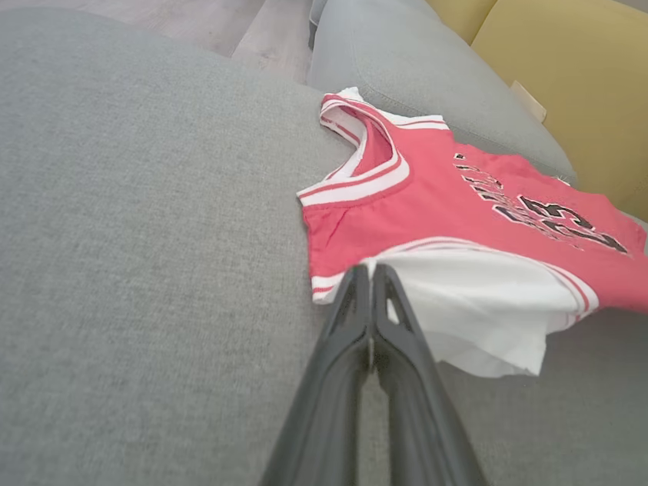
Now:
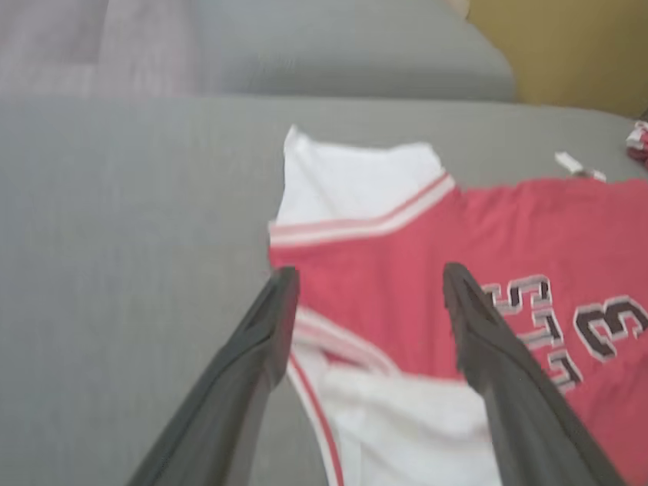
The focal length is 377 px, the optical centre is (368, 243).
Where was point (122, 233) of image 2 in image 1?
[257, 132]
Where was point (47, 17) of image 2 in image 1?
[193, 29]
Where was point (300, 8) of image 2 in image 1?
[410, 67]
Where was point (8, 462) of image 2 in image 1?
[136, 222]
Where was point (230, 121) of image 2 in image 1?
hidden
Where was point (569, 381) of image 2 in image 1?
hidden
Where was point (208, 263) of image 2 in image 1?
[315, 173]
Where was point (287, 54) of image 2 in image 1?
[391, 94]
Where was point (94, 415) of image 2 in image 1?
[208, 222]
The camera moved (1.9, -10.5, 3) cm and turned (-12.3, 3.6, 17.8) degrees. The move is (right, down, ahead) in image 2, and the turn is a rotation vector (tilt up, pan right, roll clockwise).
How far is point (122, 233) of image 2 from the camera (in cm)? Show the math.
In image 1: (257, 132)
Lens distortion: small
With the camera's turn undone = (257, 132) rotated by (12.3, -3.6, -17.8) degrees = (175, 83)
Shift in y = 83 - 233 = -150 px
Pixels from centre = 83 - 243 = -160 px
Depth = (focal length · move down - pixels from centre · move ahead) / shift = (377 · (-10.5) - (-160) · 3) / (-150) = (-3958.5 - (-480)) / (-150) = -3478.5 / (-150) = 23.2 cm
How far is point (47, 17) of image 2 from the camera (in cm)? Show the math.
In image 1: (193, 29)
Lens distortion: too large to triangulate
Estimated depth ≈ 108.3 cm
